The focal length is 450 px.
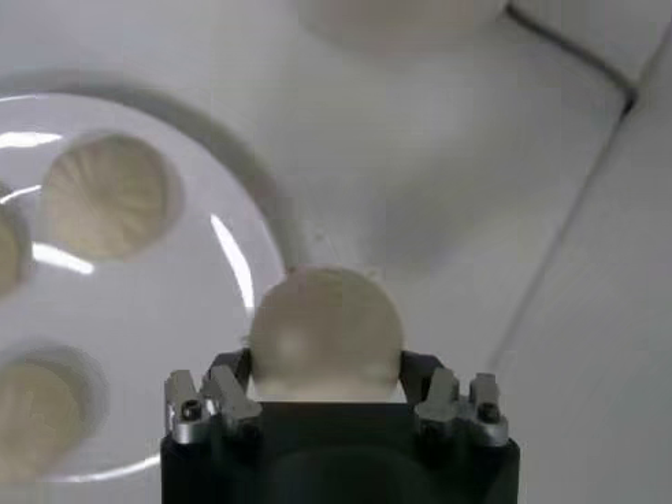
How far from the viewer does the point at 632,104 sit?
48.5 centimetres

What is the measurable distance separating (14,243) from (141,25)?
196mm

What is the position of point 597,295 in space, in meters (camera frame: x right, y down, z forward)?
(0.279, 0.046, 0.500)

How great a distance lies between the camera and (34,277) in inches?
13.03

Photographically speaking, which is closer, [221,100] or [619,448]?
[221,100]

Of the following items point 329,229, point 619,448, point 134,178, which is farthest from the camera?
point 619,448

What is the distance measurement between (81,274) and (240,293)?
127mm

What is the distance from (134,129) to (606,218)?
469mm

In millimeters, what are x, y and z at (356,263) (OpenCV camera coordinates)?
(18, 11, 410)

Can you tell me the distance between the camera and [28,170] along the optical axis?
1.050 feet

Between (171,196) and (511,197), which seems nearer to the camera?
(171,196)

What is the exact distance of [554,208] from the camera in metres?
0.467

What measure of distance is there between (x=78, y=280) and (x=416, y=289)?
29.4 centimetres

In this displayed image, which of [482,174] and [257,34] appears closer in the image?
[257,34]

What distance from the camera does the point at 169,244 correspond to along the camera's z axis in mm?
356

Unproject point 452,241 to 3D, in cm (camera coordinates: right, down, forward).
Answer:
(11.0, -1.0, 43.7)

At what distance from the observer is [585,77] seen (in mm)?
467

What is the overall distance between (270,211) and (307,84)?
0.113m

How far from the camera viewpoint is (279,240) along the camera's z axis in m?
0.388

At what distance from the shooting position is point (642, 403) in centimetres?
54.1

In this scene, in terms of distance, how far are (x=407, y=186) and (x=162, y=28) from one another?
24.6 centimetres

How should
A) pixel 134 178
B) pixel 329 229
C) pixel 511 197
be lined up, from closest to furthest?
pixel 134 178 → pixel 329 229 → pixel 511 197

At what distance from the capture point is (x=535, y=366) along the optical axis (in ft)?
1.582
